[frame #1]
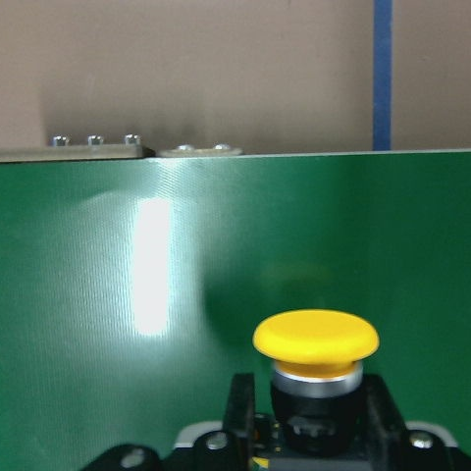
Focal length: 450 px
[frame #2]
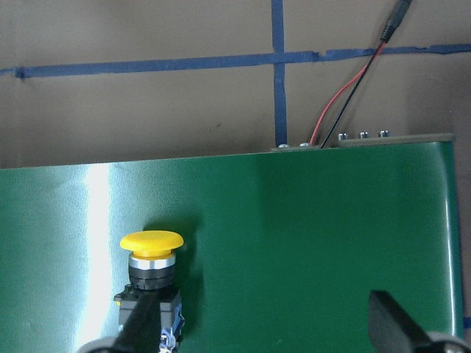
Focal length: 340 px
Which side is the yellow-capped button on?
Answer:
Left
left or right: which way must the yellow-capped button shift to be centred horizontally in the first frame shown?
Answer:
Left
